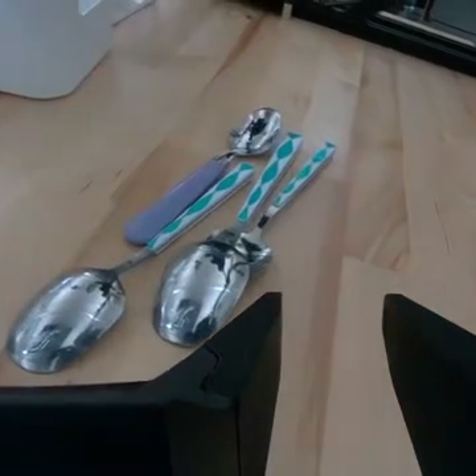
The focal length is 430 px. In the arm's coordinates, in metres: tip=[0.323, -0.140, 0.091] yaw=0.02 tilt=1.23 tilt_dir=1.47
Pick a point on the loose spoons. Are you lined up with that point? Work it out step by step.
Loose spoons: at (205, 266)
Going straight down, the gripper lands at: (251, 465)
Gap right in the image ≈ -0.035 m
Gap up in the image ≈ 0.087 m
Image right, in the arm's axes = (cos(yaw), sin(yaw)) = (cos(0.02), sin(0.02)) = (1.000, 0.020)
Image up, in the arm's axes = (-sin(yaw), cos(yaw)) = (-0.020, 1.000)
Move = gap right × image right + gap up × image up = -0.035 × (1.000, 0.020) + 0.087 × (-0.020, 1.000) = (-0.037, 0.086) m
New position = tip + move = (0.323, -0.140) + (-0.037, 0.086) = (0.286, -0.054) m
Distance to move = √((-0.037)² + 0.086²) = 0.094 m
Lined up (within 0.02 m)? 0.094 ≥ 0.02, so no
